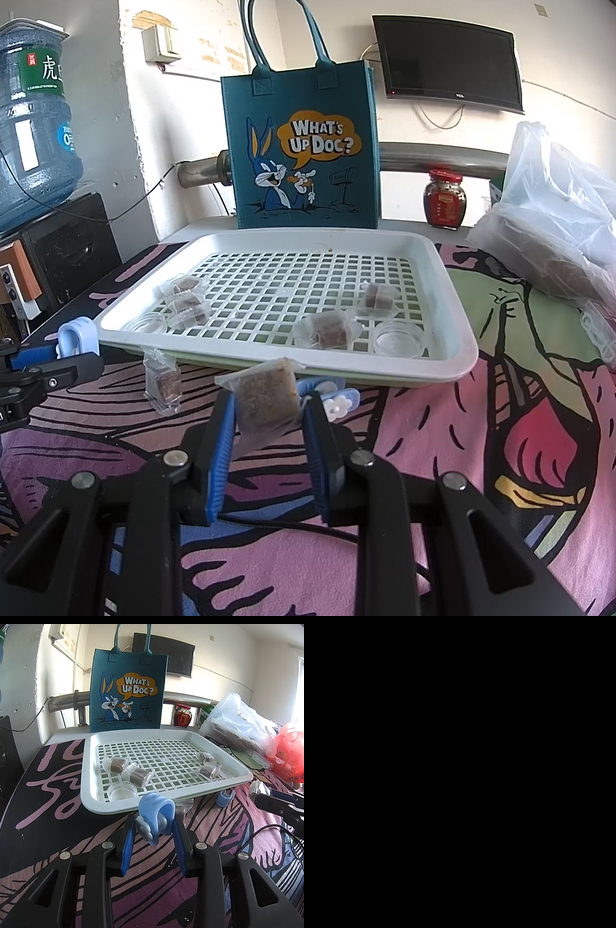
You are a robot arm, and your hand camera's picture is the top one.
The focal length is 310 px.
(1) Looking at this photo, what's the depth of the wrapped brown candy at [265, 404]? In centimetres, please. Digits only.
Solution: 11.6
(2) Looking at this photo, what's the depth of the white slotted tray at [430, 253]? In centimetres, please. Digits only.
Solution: 32.0
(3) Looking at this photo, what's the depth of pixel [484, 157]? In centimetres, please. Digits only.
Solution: 47.6
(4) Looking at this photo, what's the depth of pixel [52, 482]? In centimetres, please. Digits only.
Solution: 13.0
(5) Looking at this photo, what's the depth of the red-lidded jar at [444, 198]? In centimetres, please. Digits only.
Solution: 48.1
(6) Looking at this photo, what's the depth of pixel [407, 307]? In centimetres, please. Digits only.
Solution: 27.3
